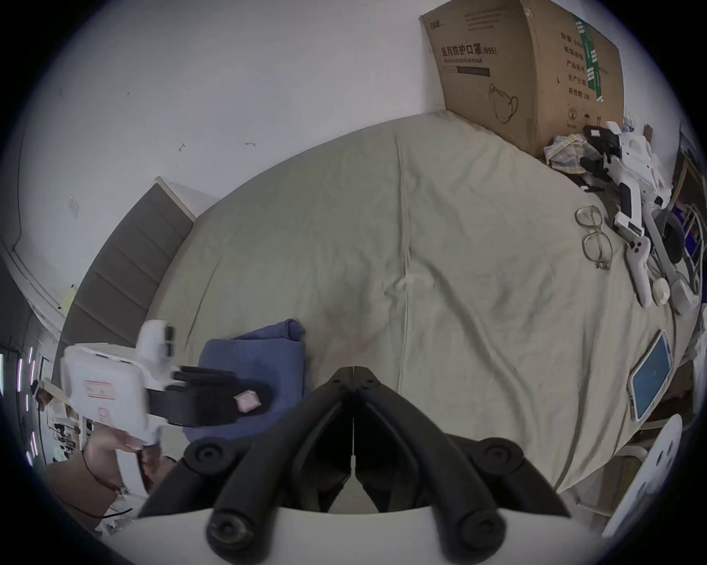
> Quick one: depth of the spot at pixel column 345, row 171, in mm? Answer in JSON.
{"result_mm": 531}
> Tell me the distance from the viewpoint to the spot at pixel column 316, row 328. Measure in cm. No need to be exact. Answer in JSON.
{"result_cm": 28}
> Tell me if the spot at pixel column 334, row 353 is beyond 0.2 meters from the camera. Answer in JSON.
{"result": true}
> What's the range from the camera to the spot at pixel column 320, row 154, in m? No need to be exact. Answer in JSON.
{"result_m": 0.71}
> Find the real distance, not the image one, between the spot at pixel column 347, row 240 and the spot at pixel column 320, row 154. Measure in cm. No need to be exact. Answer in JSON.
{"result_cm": 57}
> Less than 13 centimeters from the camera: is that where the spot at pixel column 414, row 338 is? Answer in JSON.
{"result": false}
